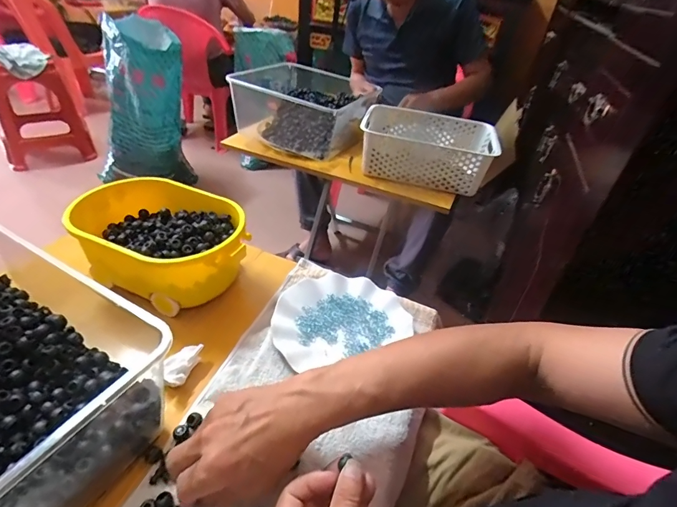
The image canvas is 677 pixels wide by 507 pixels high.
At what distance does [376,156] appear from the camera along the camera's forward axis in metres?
0.882

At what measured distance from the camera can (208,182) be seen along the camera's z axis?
206.4 cm

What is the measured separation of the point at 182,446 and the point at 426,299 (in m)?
1.047

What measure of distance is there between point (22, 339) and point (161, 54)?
1.243m

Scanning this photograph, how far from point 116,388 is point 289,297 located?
0.264 m

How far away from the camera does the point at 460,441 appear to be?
466 mm

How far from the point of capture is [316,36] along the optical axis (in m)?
1.746

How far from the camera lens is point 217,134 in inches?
80.82

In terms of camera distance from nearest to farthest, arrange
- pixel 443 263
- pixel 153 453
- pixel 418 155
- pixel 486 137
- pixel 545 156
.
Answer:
pixel 153 453, pixel 418 155, pixel 486 137, pixel 545 156, pixel 443 263

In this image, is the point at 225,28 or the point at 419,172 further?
the point at 225,28

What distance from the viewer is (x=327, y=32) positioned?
1697 millimetres

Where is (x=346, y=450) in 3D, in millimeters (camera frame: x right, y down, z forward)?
(9, 204, 399)

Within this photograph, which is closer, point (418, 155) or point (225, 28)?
point (418, 155)

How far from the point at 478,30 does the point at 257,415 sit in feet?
5.339

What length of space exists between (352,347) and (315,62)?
1.718 m

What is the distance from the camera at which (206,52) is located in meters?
1.758

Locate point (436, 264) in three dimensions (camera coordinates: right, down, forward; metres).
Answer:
(0.314, 0.035, 1.238)

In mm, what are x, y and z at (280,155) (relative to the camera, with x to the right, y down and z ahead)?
(-141, -240, 939)

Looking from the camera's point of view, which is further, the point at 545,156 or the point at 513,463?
the point at 545,156

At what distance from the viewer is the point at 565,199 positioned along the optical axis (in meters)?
0.740

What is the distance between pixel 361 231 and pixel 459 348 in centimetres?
119.6

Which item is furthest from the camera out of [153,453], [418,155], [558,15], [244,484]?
[558,15]

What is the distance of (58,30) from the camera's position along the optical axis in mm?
2077
